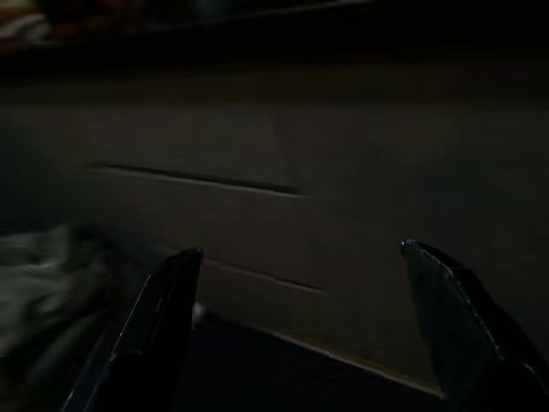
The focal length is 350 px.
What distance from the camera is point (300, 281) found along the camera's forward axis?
0.687 m

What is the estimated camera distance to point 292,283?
0.707 m

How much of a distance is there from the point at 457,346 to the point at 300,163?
430 mm

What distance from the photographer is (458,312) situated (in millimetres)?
78

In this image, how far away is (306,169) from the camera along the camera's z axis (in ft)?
1.643

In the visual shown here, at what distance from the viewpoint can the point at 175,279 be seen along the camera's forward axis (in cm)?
8.3

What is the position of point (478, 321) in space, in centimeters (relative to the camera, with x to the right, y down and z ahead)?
(4.2, 2.6, 7.1)

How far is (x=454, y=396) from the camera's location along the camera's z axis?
0.252 feet

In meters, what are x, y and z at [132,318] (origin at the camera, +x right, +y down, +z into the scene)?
(-0.030, 0.025, 0.071)

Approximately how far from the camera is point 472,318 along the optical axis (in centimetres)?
7.3

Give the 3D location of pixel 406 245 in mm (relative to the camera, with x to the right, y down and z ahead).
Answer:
(45, 17, 120)

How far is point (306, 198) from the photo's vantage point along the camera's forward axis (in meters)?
0.535

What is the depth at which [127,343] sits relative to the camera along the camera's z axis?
65 mm
